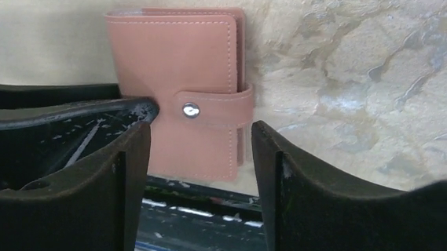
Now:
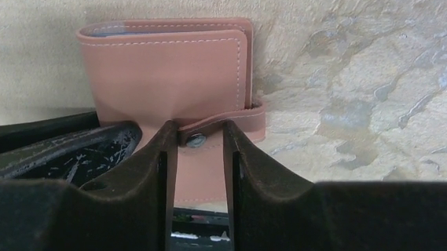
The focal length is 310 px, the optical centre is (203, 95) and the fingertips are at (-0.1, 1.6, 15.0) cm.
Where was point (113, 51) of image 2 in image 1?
[130, 29]
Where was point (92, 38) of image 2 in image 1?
[114, 17]
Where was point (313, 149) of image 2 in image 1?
[314, 130]
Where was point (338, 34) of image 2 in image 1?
[327, 16]
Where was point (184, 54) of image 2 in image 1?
[185, 34]
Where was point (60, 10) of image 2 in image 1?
out of view
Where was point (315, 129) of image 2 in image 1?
[314, 109]
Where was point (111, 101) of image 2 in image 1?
[129, 73]
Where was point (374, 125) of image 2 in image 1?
[371, 107]
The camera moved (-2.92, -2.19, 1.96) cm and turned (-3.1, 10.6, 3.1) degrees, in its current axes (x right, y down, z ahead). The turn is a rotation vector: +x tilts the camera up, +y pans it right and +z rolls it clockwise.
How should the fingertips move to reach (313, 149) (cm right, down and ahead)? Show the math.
Match in image 1: (314, 130)
Lens distortion: small
Without the rotation = (314, 130) rotated by (3.1, -10.6, -3.1) degrees = (254, 108)
Shift in x = 254 - 313 = -59 px
Pixels from centre = 254 - 203 = 51 px
Depth = (focal length * move right - pixels from centre * move ahead) / shift = (310 * (-2.92) - 51 * 1.96) / (-59) = (-905.2 - 99.96) / (-59) = -1005.16 / (-59) = 17.0 cm
Right of the camera = (x - centre x) * depth / focal length = (313 - 203) * 17.0 / 310 = 6.0 cm
Down from the camera = (y - centre y) * depth / focal length = (149 - 95) * 17.0 / 310 = 3.0 cm
From the fingertips = (right, down, depth) - fingertips = (6.0, 3.0, 17.0) - (-0.1, 1.6, 15.0) = (6.1, 1.4, 2.0) cm
Would closing now pinch that exact spot? no
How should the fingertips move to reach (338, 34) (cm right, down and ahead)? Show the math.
Match in image 1: (327, 16)
Lens distortion: small
Without the rotation = (327, 16) rotated by (3.1, -10.6, -3.1) degrees = (261, -2)
Shift in x = 261 - 338 = -77 px
Pixels from centre = 261 - 203 = 58 px
Depth = (focal length * move right - pixels from centre * move ahead) / shift = (310 * (-2.92) - 58 * 1.96) / (-77) = (-905.2 - 113.68) / (-77) = -1018.88 / (-77) = 13.2 cm
Right of the camera = (x - centre x) * depth / focal length = (338 - 203) * 13.2 / 310 = 5.7 cm
Down from the camera = (y - centre y) * depth / focal length = (34 - 95) * 13.2 / 310 = -2.6 cm
From the fingertips = (right, down, depth) - fingertips = (5.7, -2.6, 13.2) - (-0.1, 1.6, 15.0) = (5.8, -4.2, -1.8) cm
Would closing now pinch that exact spot? no
